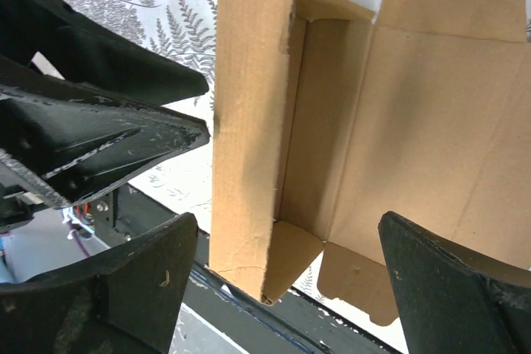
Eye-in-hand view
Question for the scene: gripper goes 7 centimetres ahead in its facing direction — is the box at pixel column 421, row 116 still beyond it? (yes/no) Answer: yes
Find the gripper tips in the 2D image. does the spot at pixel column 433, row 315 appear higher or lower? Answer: The spot at pixel column 433, row 315 is lower in the 2D image.
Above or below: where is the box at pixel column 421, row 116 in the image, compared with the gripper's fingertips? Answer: The box at pixel column 421, row 116 appears above the gripper's fingertips in the image.
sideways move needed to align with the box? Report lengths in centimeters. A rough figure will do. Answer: For the box: 9 centimetres to the right.
